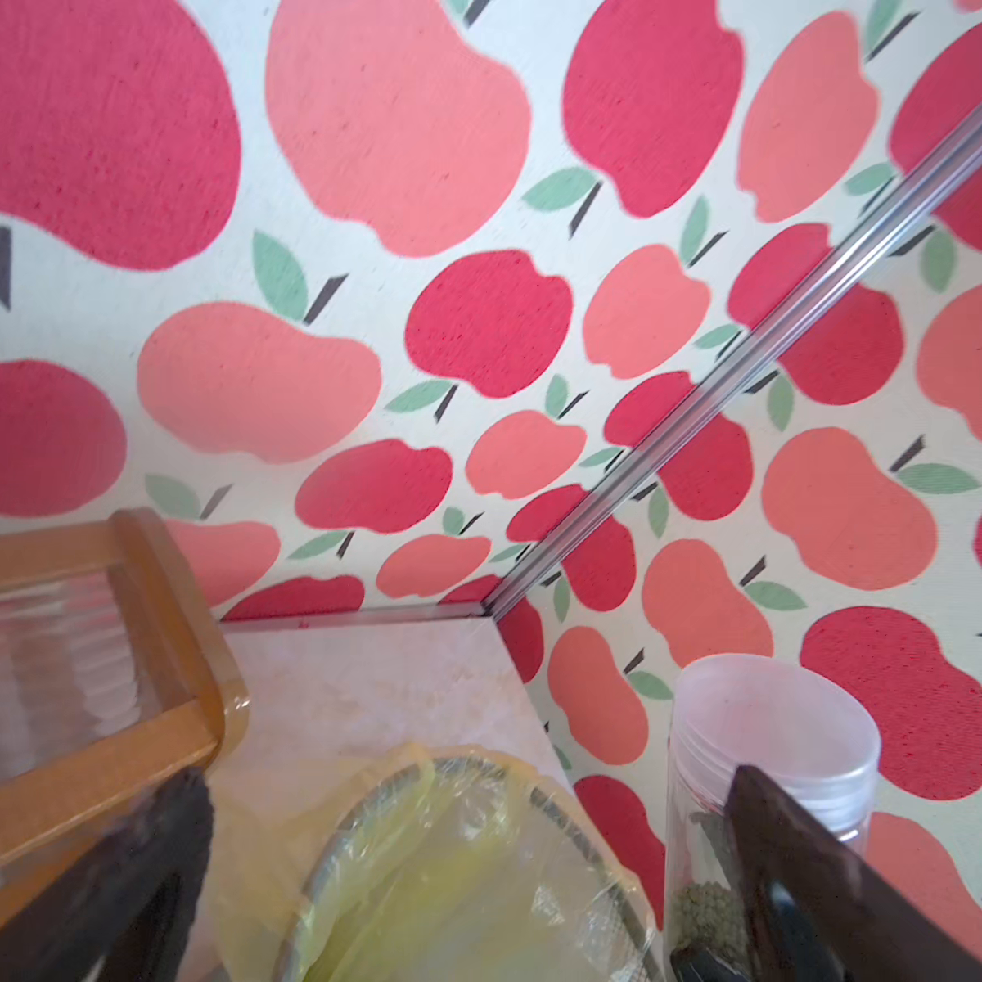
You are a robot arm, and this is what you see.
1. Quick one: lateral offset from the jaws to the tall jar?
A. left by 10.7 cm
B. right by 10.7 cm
B. right by 10.7 cm
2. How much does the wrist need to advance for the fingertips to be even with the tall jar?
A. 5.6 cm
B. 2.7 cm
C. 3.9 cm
A. 5.6 cm
